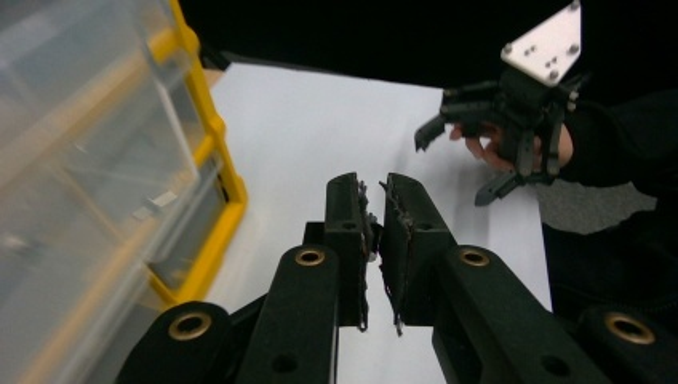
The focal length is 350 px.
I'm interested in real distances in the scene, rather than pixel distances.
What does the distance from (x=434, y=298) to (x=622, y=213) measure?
1490 mm

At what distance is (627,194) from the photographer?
49.84 inches

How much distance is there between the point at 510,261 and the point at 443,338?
33.2cm

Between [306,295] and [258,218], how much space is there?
348 millimetres

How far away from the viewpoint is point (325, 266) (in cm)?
7.0

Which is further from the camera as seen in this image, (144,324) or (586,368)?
(144,324)

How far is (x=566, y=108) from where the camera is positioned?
31.5 cm

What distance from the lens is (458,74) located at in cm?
134.5

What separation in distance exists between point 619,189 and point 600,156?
46.44 inches

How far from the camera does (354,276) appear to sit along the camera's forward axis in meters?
0.081

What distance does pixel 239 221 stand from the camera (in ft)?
1.243

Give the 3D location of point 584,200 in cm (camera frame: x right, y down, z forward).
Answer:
(88.7, 3.0, 124.6)

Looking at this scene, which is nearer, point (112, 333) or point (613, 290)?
point (112, 333)

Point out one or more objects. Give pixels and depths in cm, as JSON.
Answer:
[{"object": "organizer", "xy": [120, 160], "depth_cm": 22.1}]

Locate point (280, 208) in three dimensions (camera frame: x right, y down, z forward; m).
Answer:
(-0.069, 0.019, 0.408)

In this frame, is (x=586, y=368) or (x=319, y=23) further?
(x=319, y=23)

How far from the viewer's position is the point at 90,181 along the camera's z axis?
7.92 inches

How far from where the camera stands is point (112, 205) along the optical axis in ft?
0.725
